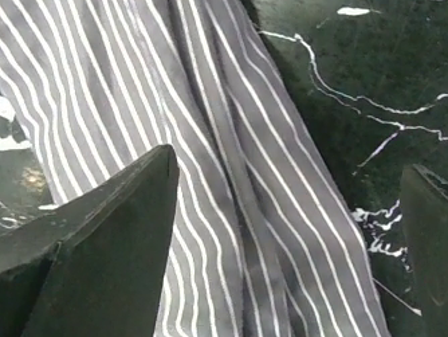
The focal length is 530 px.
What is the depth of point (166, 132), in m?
0.168
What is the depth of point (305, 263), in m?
0.183
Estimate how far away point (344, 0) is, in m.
0.179
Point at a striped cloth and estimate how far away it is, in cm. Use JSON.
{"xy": [98, 0], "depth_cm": 17.6}
